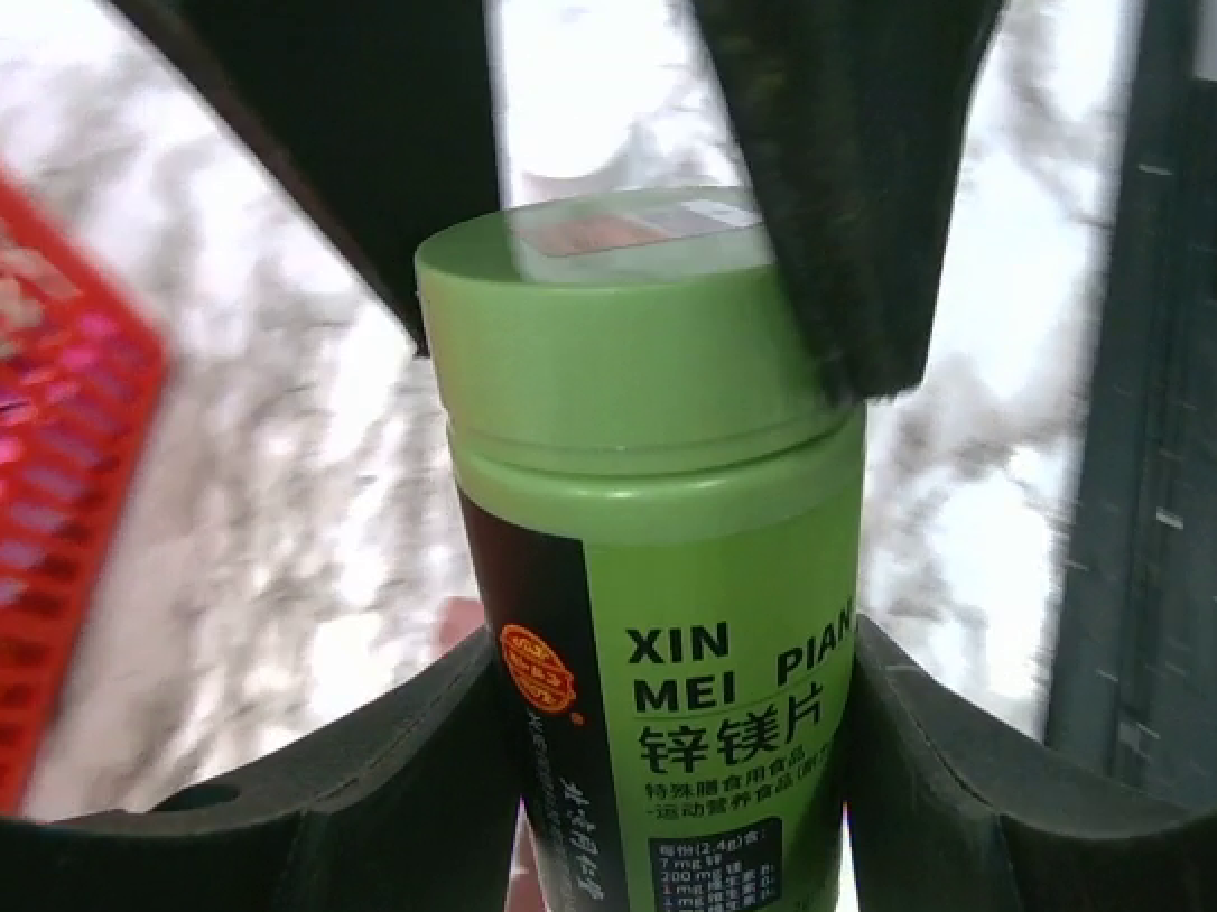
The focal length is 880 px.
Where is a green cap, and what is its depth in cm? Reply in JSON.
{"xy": [615, 330], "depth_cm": 7.6}
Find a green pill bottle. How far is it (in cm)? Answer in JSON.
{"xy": [660, 469], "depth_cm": 8.2}
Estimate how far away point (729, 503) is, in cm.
8.5
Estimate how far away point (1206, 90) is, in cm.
38.5
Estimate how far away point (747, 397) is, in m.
0.081
